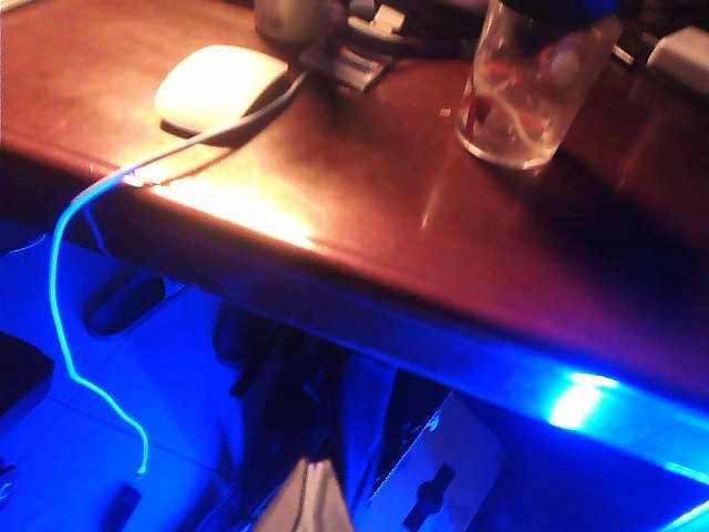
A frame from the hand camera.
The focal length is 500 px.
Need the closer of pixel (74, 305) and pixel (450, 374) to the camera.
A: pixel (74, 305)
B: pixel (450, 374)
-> B
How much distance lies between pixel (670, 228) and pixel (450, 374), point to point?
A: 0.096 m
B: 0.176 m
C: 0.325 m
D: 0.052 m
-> B
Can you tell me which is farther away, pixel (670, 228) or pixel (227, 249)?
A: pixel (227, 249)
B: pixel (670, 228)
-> B
